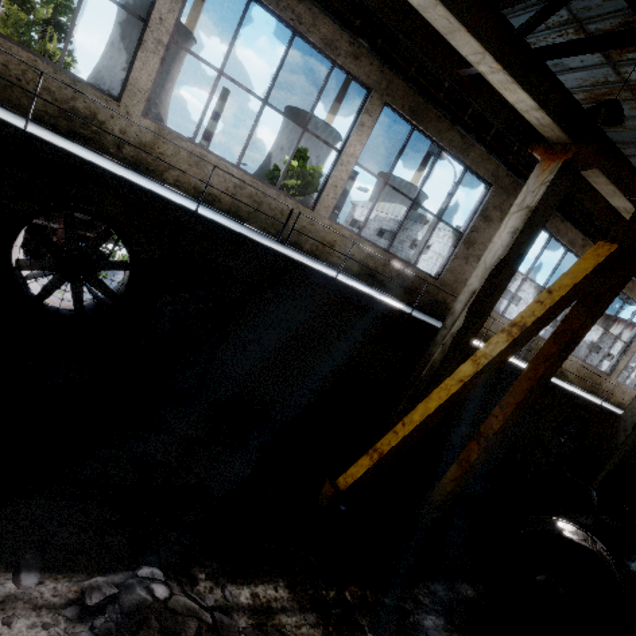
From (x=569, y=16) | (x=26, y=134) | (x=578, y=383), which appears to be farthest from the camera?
(x=578, y=383)

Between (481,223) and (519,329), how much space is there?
5295 millimetres

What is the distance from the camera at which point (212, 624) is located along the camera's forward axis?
454 cm

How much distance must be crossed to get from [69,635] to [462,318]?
24.2 ft

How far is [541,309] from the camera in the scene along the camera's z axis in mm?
6874

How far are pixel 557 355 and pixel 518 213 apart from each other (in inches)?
103

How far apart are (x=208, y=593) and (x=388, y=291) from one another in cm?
784

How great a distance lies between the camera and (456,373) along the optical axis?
24.1ft

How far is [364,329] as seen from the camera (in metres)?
11.1

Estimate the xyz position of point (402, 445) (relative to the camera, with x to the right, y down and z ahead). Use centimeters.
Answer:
(146, 228, 754)

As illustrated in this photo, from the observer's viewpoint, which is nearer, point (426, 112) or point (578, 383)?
point (426, 112)

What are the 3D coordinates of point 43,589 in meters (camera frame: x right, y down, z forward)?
(-2.88, 2.86, 4.20)

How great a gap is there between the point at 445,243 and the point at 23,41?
3247 centimetres

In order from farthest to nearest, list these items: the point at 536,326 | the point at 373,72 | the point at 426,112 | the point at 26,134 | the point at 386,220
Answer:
the point at 386,220 > the point at 426,112 > the point at 373,72 > the point at 536,326 > the point at 26,134

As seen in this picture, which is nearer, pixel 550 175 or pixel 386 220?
pixel 550 175

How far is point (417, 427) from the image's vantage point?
7.40 m

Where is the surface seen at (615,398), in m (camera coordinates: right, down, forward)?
(11.62, 3.24, 17.37)

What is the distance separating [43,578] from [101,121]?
269 inches

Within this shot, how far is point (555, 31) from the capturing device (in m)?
8.21

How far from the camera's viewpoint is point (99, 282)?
26.9 ft

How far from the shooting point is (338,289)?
24.9ft

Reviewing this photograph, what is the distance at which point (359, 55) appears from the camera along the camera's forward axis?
28.7ft
